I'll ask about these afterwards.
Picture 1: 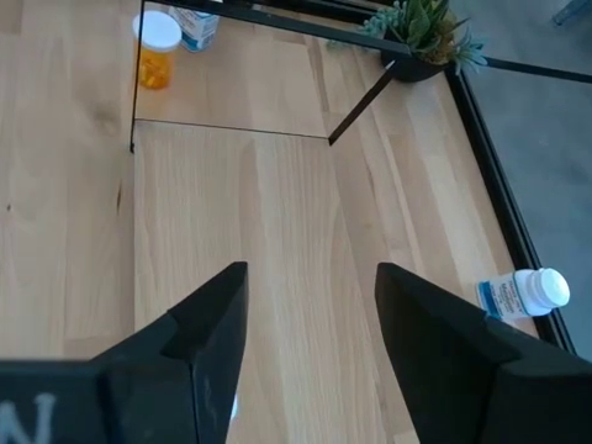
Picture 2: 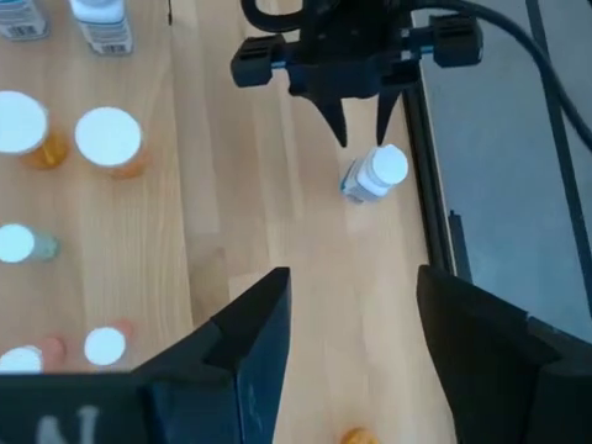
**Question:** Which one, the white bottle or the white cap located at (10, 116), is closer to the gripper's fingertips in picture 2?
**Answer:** the white cap

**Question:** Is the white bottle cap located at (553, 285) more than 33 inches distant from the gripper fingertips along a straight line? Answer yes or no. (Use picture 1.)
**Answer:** no

